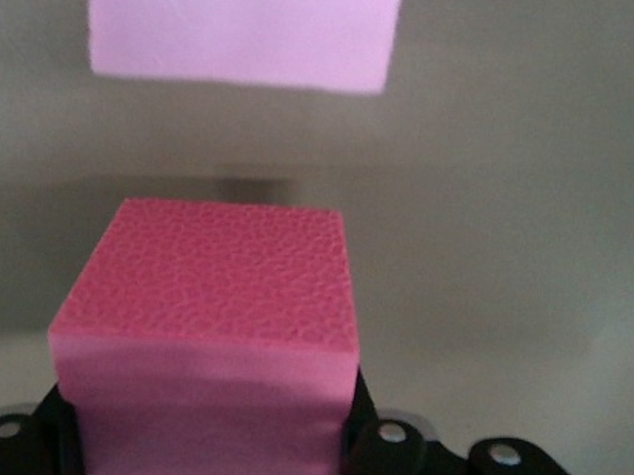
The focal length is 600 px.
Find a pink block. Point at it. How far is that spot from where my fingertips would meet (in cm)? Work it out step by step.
Where the fingertips would meet: pixel (218, 393), depth ≈ 16.4 cm
Pink block: pixel (205, 329), depth ≈ 11.5 cm
Ahead = object depth - fingertip depth = 11.5 - 16.4 = -4.9 cm
Right of the fingertips ≈ 0.1 cm
Down from the fingertips ≈ -3.1 cm
Total distance = sqrt(ahead^2 + right^2 + down^2) = sqrt((-4.9)^2 + 0.1^2 + (-3.1)^2) = 5.8 cm
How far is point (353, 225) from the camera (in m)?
0.223
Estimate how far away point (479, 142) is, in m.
0.204
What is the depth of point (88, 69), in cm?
19.1
